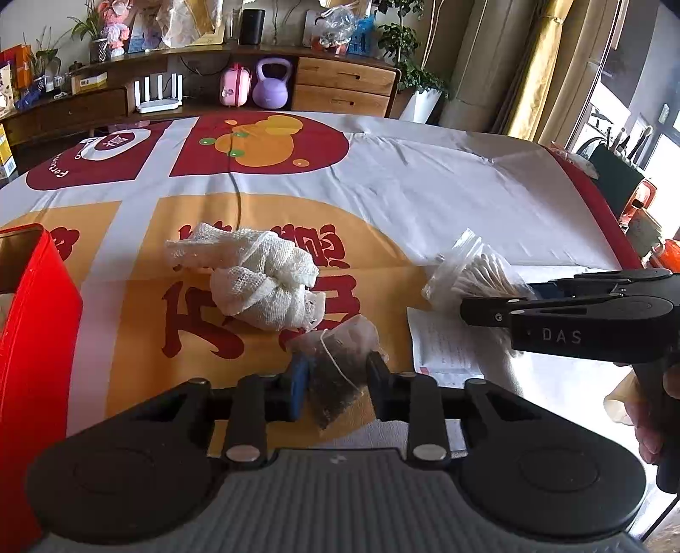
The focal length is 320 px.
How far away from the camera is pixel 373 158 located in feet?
1.26

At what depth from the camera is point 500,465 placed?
50 millimetres

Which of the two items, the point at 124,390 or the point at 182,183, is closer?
the point at 124,390

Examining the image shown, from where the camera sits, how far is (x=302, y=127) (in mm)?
420

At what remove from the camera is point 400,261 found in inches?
9.90

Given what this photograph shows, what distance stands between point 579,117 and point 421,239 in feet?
5.88

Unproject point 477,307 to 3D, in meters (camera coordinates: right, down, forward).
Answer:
(0.090, 0.015, 0.191)

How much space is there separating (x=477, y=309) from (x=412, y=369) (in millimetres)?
56

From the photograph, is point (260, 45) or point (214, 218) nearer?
point (214, 218)

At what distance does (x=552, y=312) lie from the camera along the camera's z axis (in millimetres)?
128

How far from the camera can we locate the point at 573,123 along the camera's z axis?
123.4 centimetres

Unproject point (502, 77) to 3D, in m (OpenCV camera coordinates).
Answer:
(0.904, -1.128, 1.295)

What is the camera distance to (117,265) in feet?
0.63

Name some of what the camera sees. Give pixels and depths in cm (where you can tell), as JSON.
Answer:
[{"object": "white gauze cloth", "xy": [259, 285], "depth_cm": 15.2}, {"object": "tea bag", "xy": [340, 370], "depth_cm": 13.7}, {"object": "tablecloth", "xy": [425, 191], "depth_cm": 34.7}, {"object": "red box", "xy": [38, 323]}]

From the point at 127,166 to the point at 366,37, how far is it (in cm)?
171.7

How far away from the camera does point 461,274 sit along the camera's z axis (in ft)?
0.69

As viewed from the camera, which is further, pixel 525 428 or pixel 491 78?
pixel 491 78

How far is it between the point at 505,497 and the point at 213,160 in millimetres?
364
